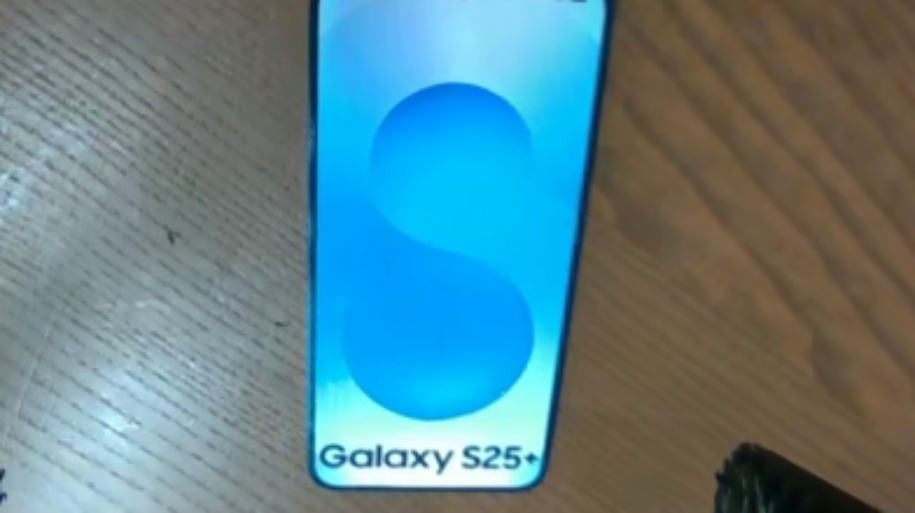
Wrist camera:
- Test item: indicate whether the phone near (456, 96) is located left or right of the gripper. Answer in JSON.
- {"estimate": "right"}
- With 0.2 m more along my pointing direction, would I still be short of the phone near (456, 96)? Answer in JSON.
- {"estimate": false}
